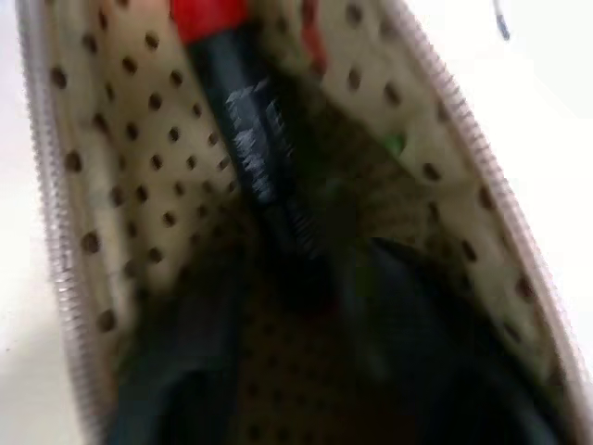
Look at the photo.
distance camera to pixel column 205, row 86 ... 4 in.
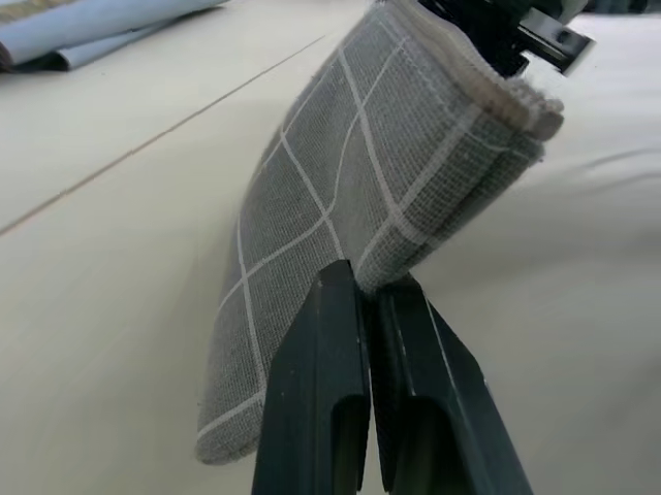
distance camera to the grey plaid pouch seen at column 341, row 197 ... 4 in.
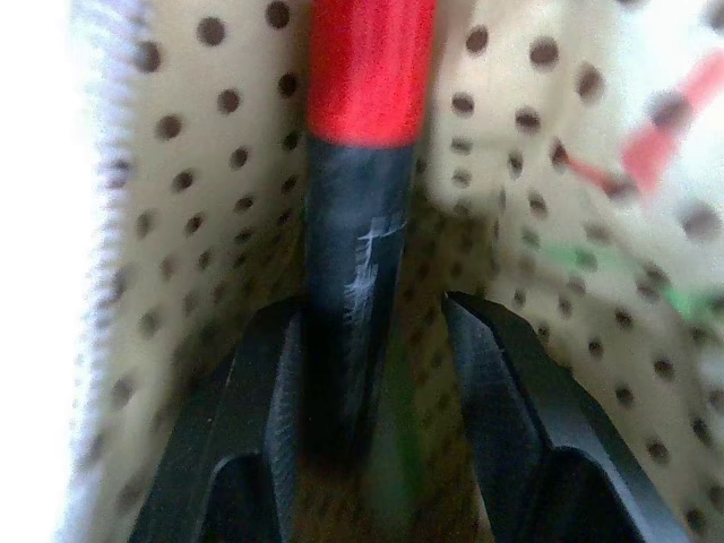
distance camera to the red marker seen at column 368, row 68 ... 3 in.
